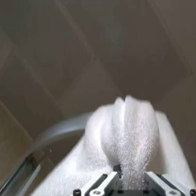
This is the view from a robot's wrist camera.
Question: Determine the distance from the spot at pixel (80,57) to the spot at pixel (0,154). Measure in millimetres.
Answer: roughly 573 mm

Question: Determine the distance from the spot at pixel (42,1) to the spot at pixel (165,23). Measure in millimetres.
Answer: roughly 530 mm

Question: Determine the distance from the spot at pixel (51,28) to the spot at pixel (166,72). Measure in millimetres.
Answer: roughly 542 mm

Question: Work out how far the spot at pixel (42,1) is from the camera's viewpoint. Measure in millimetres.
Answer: roughly 811 mm

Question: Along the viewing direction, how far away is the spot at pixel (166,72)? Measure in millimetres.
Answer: roughly 756 mm

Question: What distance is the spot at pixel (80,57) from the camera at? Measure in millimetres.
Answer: roughly 846 mm

